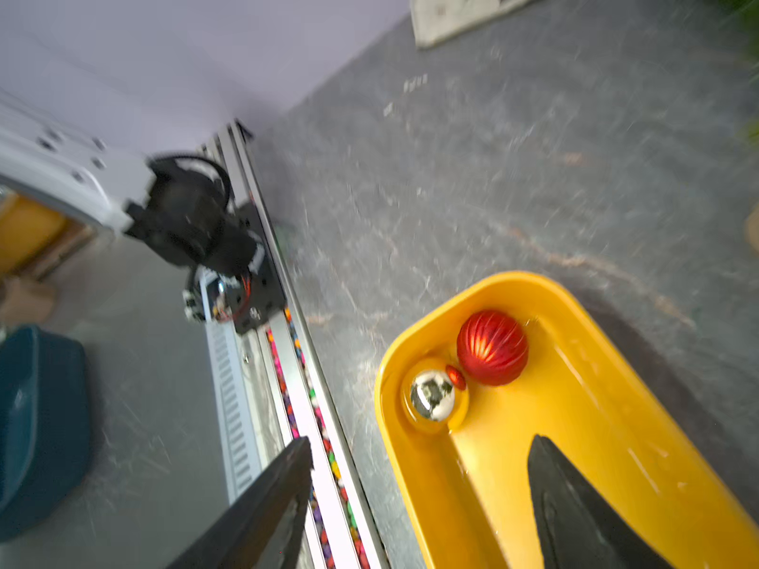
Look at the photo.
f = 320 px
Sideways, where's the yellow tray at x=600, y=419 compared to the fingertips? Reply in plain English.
Around 14.0 cm right.
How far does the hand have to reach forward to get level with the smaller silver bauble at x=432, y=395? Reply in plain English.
Roughly 12.2 cm.
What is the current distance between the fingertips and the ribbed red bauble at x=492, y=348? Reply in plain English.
Approximately 15.8 cm.
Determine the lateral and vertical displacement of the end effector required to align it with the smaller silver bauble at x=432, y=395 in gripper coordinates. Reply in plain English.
Move 1.1 cm right and 10.1 cm down.
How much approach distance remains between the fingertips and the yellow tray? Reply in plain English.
Estimated 11.3 cm.
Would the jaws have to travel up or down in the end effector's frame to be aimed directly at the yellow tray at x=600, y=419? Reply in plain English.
To aim directly at the yellow tray at x=600, y=419, the end effector must shift, in its own frame, down.
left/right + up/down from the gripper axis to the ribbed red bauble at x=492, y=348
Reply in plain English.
Move the gripper 5.6 cm right and 6.6 cm down.
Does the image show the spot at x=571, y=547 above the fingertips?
No.
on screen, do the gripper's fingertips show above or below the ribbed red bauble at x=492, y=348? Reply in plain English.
In the shot, the gripper's fingertips are below the ribbed red bauble at x=492, y=348.
